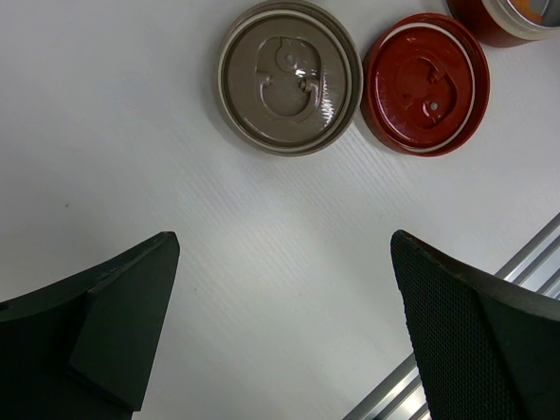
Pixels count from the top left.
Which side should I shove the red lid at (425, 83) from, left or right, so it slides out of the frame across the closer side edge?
Left
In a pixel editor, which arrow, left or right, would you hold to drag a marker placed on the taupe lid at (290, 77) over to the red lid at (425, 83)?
Right
